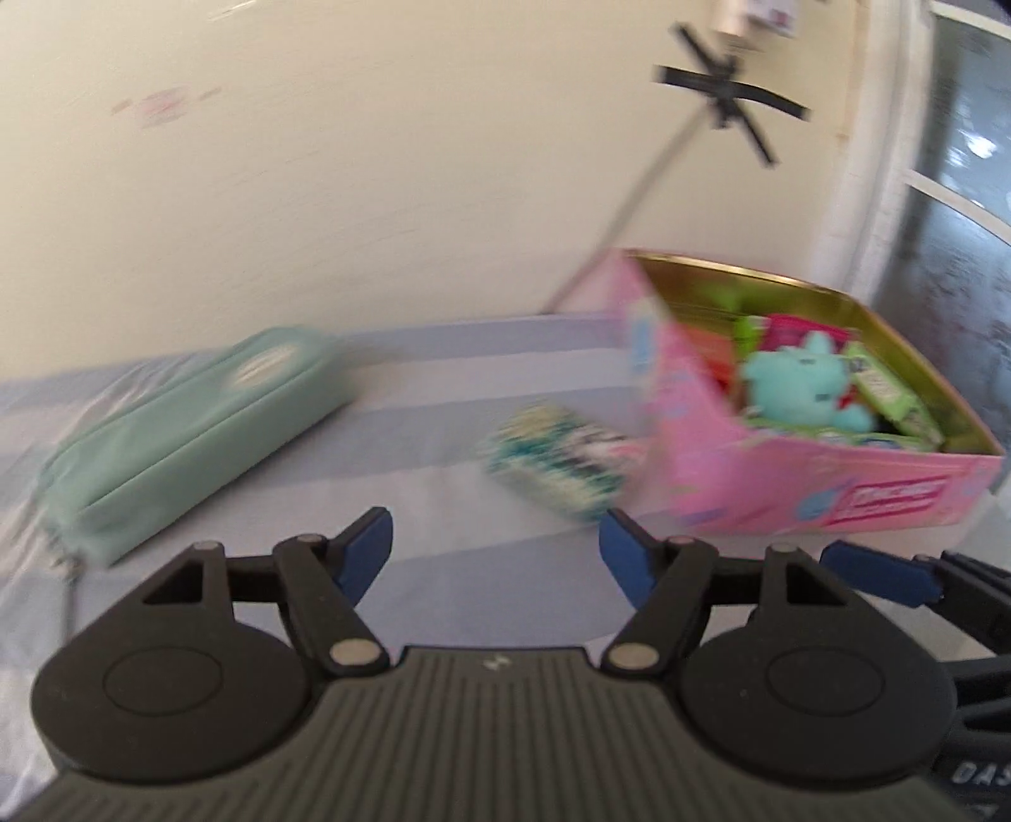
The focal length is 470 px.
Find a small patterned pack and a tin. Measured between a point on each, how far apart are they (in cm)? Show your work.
Small patterned pack: pixel (560, 465), depth ≈ 24.4 cm
Tin: pixel (816, 481), depth ≈ 21.5 cm
Difference across the image ≈ 14.6 cm
Depth difference = 24.4 - 21.5 = 2.9 cm
Straight-line distance = sqrt(difference across the image^2 + depth difference^2) = sqrt(14.6^2 + 2.9^2) = 14.9 cm
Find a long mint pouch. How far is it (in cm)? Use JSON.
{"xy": [190, 437], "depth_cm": 20.7}
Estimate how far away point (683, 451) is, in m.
0.25
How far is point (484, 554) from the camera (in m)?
0.21
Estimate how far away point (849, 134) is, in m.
0.41
